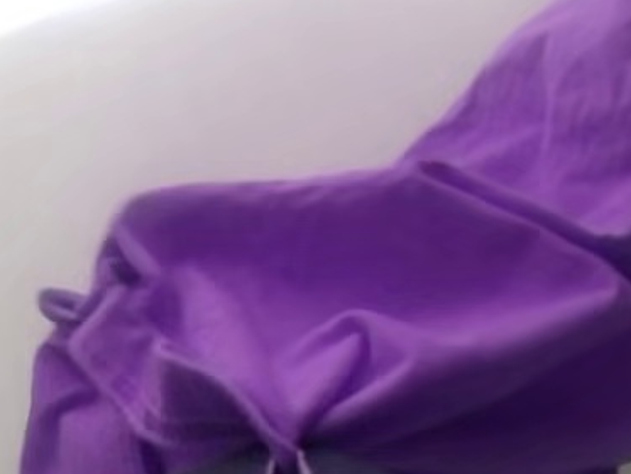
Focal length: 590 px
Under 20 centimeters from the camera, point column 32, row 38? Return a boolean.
false

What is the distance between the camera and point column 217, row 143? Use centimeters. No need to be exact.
37

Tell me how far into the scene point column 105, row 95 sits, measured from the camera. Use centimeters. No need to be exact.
37

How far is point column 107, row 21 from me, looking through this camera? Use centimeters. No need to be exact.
41

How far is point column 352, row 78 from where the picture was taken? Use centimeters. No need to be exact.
43

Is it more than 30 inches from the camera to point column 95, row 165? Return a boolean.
false

